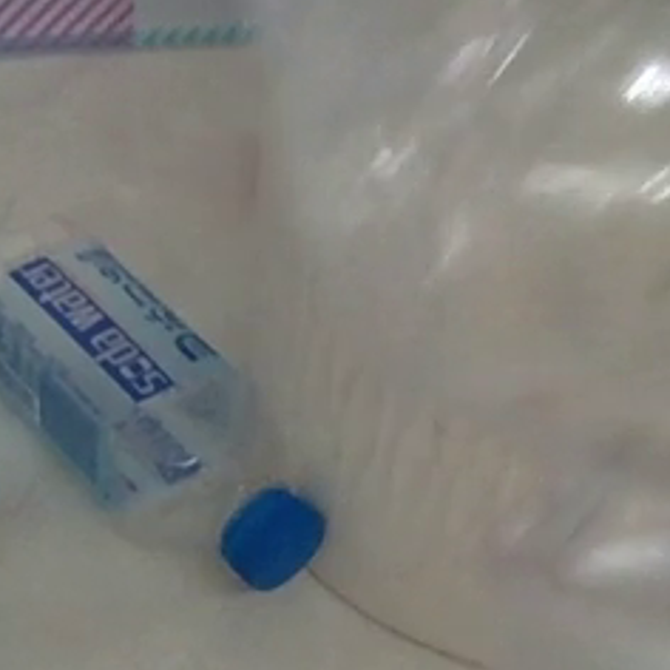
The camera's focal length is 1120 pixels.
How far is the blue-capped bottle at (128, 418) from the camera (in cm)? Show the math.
Physical size ≈ 6.1 cm
Endpoints: (75, 467), (208, 347)
Size in pixels = √((208 − 75)² + (467 − 347)²) = 179 px
Distance from the camera = focal length × physical size ÷ size in pixels = 1120 × 6.1 ÷ 179 = 38.2 cm
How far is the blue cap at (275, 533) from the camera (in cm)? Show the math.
Physical size ≈ 3.3 cm
Endpoints: (236, 574), (308, 501)
Size in pixels = √((308 − 236)² + (574 − 501)²) = 103 px
Distance from the camera = focal length × physical size ÷ size in pixels = 1120 × 3.3 ÷ 103 = 35.9 cm
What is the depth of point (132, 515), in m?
0.39
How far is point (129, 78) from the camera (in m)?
0.60
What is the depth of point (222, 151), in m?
0.57
